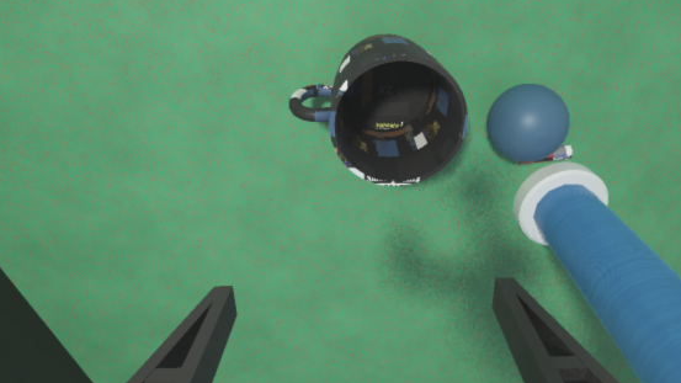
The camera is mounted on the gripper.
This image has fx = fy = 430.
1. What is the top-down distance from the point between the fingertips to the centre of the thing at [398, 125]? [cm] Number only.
4.2
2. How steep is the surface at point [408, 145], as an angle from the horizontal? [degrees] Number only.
88
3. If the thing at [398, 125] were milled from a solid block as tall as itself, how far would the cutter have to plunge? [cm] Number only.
9.3
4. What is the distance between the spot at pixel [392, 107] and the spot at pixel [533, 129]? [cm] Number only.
12.1
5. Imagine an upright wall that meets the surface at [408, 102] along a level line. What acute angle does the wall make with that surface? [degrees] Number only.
90
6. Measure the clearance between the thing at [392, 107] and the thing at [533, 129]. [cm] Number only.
4.3
